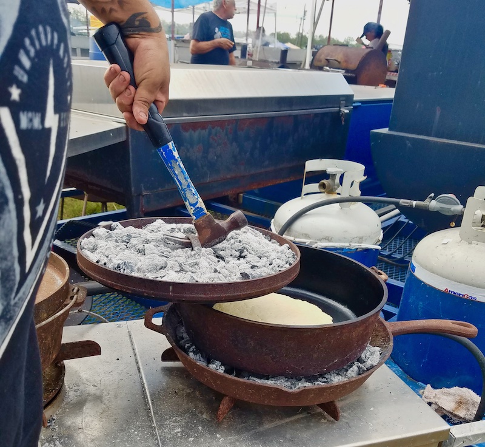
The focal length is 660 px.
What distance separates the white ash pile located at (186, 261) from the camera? approximately 969 mm
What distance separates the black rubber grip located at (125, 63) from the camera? approximately 986 mm
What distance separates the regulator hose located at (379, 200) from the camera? approximately 1441 mm
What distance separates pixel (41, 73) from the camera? approximately 647 mm
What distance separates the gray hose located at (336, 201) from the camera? approximately 1443 mm
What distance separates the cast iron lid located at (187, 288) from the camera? approximately 906 mm
